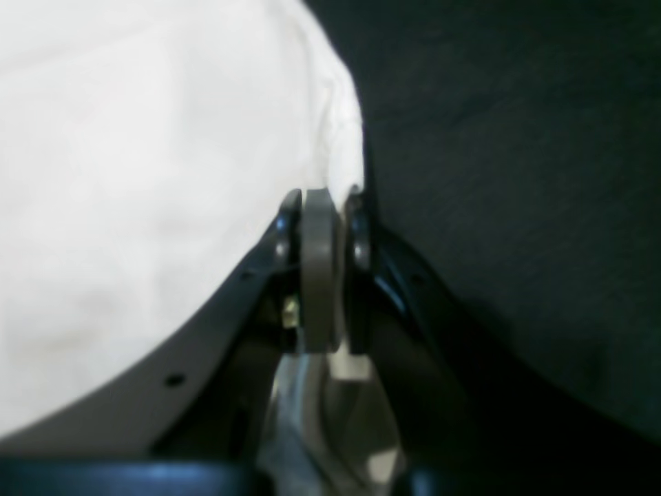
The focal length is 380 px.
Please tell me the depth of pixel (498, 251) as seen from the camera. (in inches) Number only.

4.4

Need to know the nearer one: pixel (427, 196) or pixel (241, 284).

pixel (241, 284)

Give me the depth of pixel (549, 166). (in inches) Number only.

4.4

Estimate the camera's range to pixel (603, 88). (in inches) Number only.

4.4

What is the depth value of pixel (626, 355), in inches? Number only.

4.2

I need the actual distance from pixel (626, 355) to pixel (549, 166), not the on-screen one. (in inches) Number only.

2.3

